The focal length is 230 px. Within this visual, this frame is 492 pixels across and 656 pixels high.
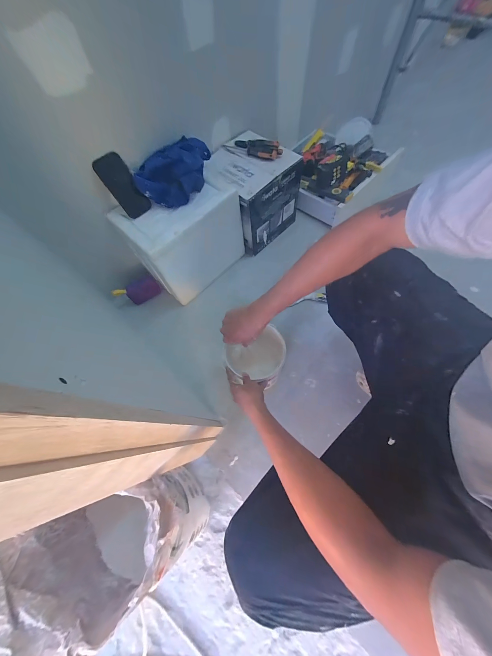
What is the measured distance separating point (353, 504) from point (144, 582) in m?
0.319

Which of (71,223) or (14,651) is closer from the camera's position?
(14,651)

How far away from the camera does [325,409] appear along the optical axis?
74.6 centimetres

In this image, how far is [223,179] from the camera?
78.9cm

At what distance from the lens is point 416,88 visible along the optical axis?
109.4 centimetres

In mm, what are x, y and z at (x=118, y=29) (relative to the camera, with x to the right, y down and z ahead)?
(-356, -833, 638)

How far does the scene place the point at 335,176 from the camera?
883 millimetres

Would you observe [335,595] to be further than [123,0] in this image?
No

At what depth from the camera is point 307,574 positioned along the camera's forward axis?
319 millimetres

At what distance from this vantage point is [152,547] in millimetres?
358

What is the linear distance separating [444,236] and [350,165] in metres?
0.886

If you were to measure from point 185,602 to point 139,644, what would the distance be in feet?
0.421

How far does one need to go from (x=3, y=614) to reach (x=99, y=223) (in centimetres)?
92.3

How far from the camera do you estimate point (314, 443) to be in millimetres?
695

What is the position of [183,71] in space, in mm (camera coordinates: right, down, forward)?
(-198, -818, 730)

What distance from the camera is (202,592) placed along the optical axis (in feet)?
2.048

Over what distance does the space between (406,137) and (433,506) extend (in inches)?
58.02

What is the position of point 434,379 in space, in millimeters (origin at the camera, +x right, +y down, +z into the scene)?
(328, 91, 399)

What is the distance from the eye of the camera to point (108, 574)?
18.71 inches

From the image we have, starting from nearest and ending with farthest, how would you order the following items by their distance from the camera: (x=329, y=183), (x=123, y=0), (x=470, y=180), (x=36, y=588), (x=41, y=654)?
(x=470, y=180) → (x=41, y=654) → (x=36, y=588) → (x=123, y=0) → (x=329, y=183)

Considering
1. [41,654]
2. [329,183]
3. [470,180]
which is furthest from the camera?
[329,183]

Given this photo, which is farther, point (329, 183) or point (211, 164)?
point (329, 183)

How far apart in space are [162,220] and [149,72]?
1.630 ft
